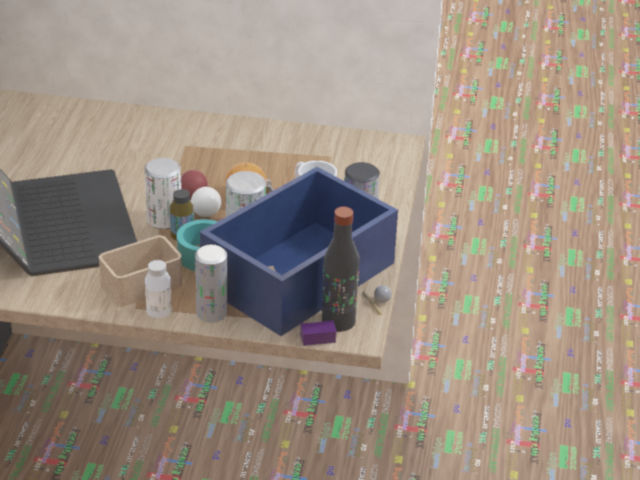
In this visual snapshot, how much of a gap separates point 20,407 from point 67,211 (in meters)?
0.748

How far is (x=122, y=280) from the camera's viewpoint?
8.536 ft

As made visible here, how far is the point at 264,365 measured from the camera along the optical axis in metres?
3.564

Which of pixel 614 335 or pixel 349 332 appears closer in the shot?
pixel 349 332

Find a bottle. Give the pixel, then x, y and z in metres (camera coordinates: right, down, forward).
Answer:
(158, 290), at (-0.277, 0.087, 2.577)

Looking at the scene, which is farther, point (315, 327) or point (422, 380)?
point (422, 380)

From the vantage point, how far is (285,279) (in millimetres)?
2517

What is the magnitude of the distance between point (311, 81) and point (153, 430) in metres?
0.877

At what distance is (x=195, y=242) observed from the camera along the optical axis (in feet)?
9.142

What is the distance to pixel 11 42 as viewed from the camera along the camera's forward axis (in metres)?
3.161

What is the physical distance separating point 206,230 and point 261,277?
148 millimetres

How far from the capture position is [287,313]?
2.566 metres

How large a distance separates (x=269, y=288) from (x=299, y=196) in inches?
11.42

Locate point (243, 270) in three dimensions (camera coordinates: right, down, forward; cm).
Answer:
(-13.1, 5.2, 257.6)

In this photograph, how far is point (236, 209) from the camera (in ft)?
9.082

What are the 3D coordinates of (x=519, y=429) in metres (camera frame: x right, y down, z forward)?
(0.453, 0.430, 3.411)

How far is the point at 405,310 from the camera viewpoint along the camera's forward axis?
3404mm
